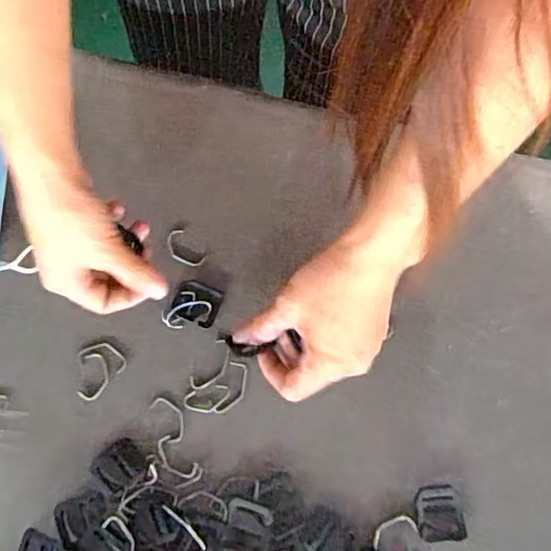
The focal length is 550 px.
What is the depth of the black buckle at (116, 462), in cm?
38.7
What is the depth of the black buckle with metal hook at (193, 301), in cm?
41.9
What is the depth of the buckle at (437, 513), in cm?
37.0
